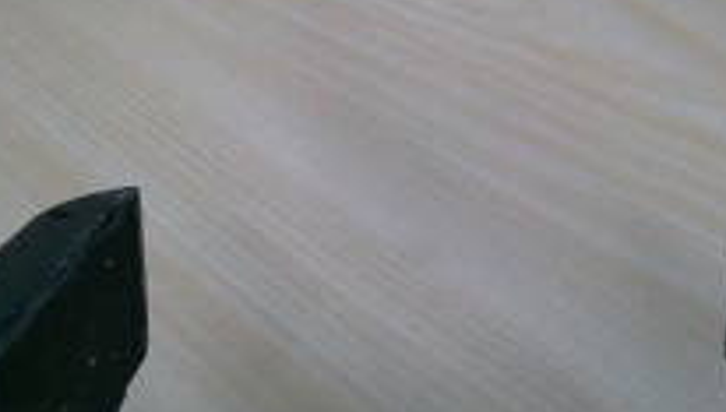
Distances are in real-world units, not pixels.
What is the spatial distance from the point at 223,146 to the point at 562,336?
8.1cm

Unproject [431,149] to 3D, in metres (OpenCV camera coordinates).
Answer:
(0.014, -0.012, 0.161)

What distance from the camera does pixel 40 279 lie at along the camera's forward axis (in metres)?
0.072

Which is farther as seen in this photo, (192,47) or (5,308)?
(192,47)

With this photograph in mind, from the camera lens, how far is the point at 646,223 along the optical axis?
14.6 centimetres

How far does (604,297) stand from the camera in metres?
0.139

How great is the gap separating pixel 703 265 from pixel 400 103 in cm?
7.0

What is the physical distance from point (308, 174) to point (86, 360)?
0.282 ft

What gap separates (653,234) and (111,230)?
0.102 metres

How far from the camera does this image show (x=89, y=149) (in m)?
0.170

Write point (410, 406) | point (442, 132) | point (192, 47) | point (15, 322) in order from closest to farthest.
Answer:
point (15, 322)
point (410, 406)
point (442, 132)
point (192, 47)

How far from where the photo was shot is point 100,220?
85 millimetres

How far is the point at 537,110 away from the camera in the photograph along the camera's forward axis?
6.45 inches

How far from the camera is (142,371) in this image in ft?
0.459

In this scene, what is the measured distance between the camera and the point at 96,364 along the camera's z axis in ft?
0.269

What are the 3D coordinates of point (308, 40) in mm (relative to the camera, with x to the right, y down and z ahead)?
(-13, -40, 183)

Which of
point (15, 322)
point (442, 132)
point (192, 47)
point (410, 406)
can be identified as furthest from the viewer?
point (192, 47)

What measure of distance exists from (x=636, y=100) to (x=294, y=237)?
7.8cm

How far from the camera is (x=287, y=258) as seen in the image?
0.150 m

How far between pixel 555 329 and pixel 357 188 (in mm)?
48

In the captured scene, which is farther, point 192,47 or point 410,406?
point 192,47

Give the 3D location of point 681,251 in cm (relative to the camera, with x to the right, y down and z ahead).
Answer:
(5.9, 0.8, 14.3)

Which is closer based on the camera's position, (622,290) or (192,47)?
(622,290)
